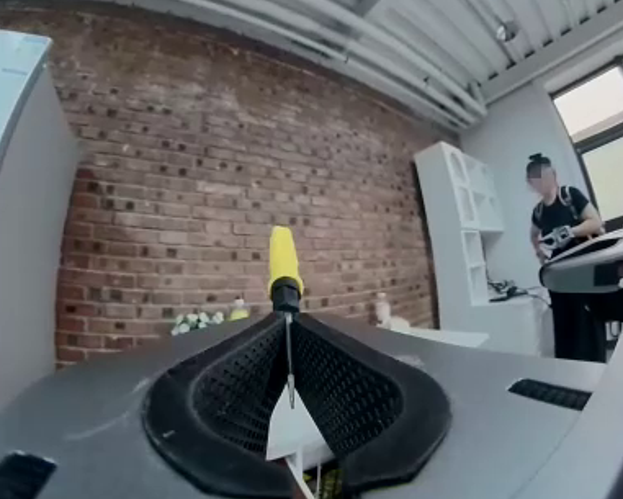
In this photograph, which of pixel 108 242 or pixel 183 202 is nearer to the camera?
pixel 108 242

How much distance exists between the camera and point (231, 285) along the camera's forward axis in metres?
1.021

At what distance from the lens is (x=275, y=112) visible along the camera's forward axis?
1.217 metres

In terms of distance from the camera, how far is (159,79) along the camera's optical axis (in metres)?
0.865

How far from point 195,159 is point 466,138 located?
2.899 metres

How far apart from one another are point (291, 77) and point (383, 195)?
38.77 inches

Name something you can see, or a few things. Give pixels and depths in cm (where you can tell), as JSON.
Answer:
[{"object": "handle", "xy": [283, 264]}, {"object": "shaft", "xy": [290, 362], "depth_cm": 11.6}]

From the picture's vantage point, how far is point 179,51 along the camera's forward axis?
915mm

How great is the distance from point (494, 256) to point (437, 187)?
3.862 ft

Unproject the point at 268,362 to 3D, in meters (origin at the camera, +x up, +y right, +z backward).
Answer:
(-0.050, -0.018, -0.108)

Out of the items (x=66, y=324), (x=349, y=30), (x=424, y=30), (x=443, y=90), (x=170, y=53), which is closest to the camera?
(x=66, y=324)

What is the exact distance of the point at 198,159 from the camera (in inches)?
38.25

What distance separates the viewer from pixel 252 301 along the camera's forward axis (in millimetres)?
1067

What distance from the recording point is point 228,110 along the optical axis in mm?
1060

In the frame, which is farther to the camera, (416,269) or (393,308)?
(416,269)

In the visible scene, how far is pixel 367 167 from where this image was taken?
156.5cm

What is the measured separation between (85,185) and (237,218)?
652mm

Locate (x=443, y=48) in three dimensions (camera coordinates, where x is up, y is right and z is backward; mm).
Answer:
(1740, 1284, -1669)
